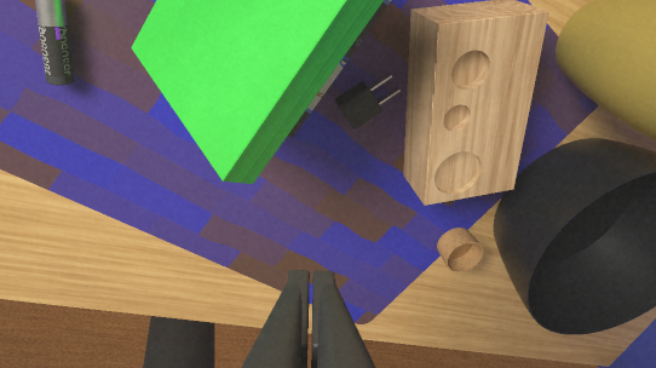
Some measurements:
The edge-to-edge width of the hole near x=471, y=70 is 2.6 cm.
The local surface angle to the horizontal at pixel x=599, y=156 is 78 degrees.
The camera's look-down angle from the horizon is 54 degrees.
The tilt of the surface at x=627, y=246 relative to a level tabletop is 76 degrees.
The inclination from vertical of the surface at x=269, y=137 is 60 degrees.
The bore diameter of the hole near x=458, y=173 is 3.6 cm.
